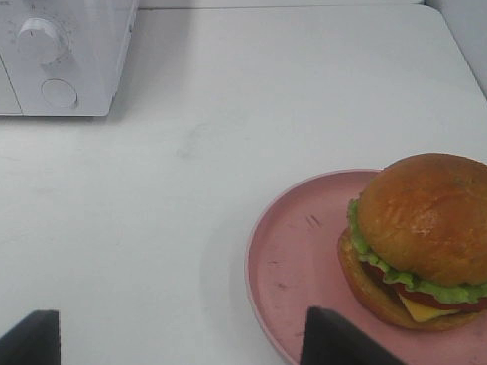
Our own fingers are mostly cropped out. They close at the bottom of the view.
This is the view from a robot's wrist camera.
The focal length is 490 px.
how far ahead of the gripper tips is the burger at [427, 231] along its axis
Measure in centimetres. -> Approx. 17.8 centimetres.
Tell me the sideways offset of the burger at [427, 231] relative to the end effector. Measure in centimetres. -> Right by 15.6 centimetres.
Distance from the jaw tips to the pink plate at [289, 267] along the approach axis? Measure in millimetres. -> Approx. 255 millimetres.
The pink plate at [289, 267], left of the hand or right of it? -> Right.
